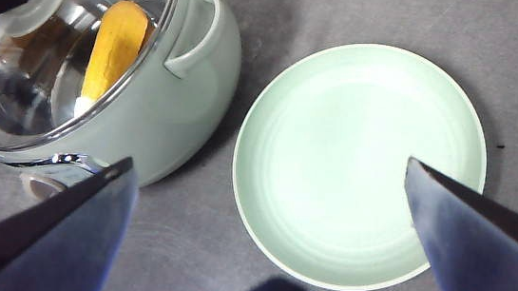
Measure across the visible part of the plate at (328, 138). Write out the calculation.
Physical span ≈ 19.8 cm
Edges: (281, 268), (428, 61)
Span in pixels = √((428 - 281)² + (268 - 61)²) = 254 px
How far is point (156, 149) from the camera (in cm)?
35.7
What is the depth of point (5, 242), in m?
0.080
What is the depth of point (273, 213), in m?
0.361
